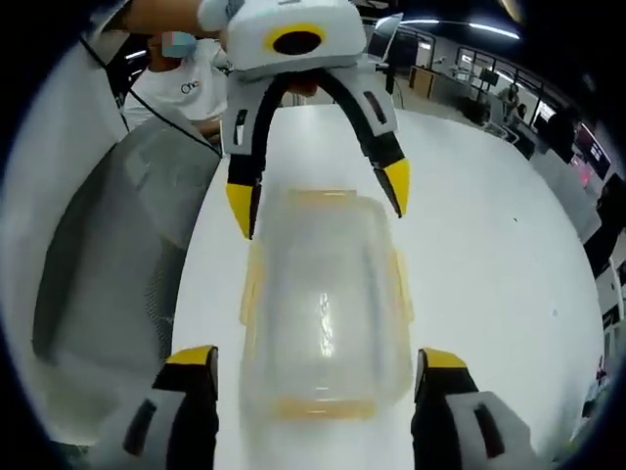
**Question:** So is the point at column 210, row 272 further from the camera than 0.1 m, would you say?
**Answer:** yes

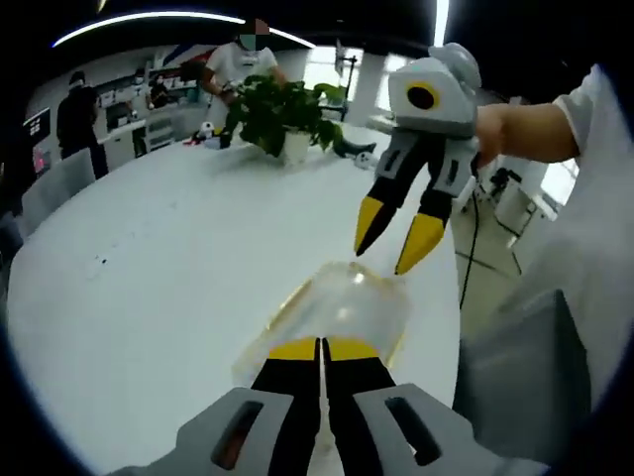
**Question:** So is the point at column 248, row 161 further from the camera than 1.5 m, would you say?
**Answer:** no

